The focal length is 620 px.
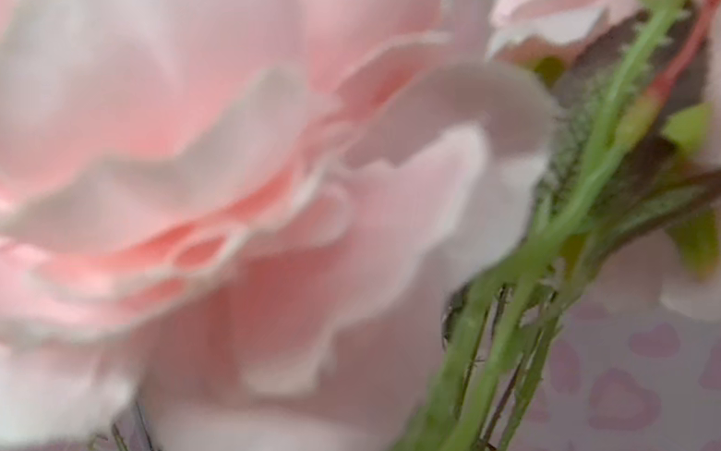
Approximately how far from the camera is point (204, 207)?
59mm

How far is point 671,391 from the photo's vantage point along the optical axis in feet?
2.13

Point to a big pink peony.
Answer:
[165, 129]

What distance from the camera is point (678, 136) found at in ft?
0.41

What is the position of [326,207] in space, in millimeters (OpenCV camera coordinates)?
(-4, -2, 63)

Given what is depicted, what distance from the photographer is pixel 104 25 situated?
54 mm

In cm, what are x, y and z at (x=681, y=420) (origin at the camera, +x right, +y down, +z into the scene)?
(27.7, 17.0, 65.4)

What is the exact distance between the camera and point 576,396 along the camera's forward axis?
2.242 ft

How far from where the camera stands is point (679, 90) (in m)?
0.12

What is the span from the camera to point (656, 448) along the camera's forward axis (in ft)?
2.20

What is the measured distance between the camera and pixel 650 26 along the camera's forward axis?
0.386 ft
